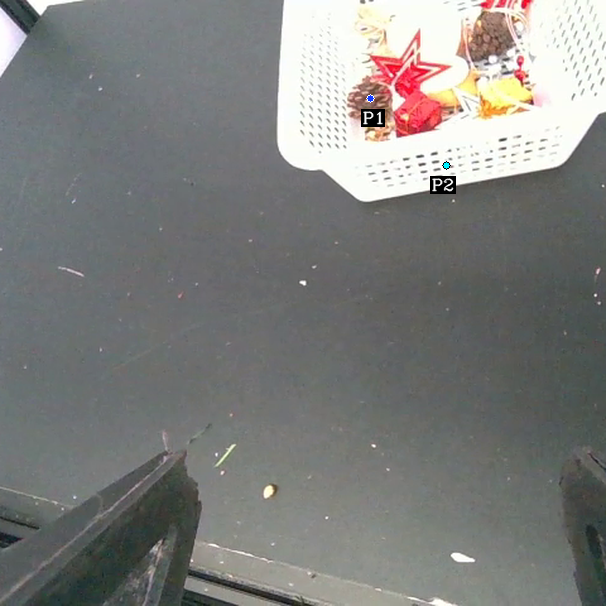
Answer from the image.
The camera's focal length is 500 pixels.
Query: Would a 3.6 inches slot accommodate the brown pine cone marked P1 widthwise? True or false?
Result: True.
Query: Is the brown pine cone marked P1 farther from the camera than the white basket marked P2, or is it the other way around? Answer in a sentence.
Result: The brown pine cone lies farther out.
